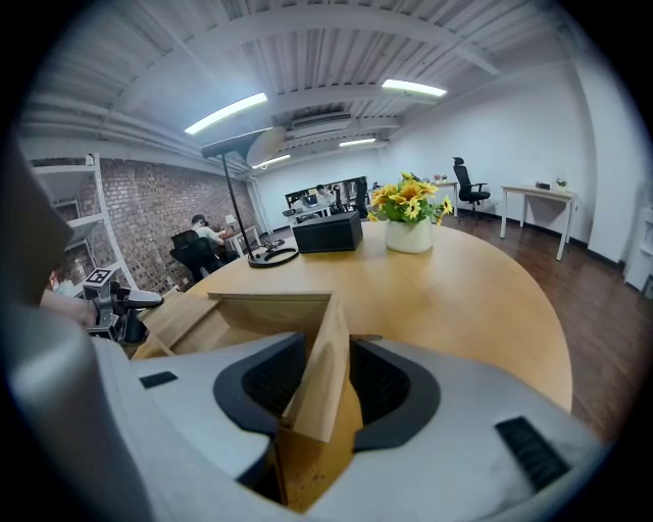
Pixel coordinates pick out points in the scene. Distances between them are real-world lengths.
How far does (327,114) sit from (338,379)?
449.5cm

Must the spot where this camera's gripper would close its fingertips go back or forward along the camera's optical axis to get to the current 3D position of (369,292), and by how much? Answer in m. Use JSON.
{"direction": "forward", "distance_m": 0.154}

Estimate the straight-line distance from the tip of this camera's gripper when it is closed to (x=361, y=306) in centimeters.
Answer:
14.3

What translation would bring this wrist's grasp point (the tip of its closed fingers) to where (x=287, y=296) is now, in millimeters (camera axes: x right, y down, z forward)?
(-36, -11, 56)

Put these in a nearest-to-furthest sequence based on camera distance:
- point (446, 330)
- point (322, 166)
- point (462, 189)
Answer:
point (446, 330), point (462, 189), point (322, 166)

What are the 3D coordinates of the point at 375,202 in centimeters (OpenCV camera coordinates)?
(12.3, -13.8, 36.2)

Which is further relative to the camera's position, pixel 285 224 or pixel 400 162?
pixel 285 224

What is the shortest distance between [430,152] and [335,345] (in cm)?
490.7

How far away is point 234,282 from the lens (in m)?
0.442

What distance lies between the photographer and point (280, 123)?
299.7 cm

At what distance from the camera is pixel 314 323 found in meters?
0.171

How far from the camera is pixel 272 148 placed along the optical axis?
421 mm

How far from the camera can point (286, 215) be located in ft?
8.786

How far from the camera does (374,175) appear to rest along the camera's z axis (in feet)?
17.514

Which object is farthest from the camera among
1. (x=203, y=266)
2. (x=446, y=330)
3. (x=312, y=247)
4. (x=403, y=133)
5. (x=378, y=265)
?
(x=403, y=133)

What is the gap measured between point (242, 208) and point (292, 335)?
5.595 metres

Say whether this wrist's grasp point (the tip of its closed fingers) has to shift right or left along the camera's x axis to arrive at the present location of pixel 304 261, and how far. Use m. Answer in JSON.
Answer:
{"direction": "left", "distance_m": 0.061}

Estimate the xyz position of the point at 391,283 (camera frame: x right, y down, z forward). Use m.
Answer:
(0.117, 0.048, 0.265)

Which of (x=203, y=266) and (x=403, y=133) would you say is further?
(x=403, y=133)

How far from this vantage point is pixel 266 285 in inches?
14.60

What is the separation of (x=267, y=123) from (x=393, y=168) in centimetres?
431.1

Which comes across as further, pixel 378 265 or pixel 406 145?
pixel 406 145

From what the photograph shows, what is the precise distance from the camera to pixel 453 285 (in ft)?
0.691

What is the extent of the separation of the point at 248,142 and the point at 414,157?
507.7 centimetres

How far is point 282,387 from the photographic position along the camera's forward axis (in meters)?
0.076

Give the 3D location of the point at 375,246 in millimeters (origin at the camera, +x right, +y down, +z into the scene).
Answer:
(146, -34, 443)

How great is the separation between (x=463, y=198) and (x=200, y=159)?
5.820 m
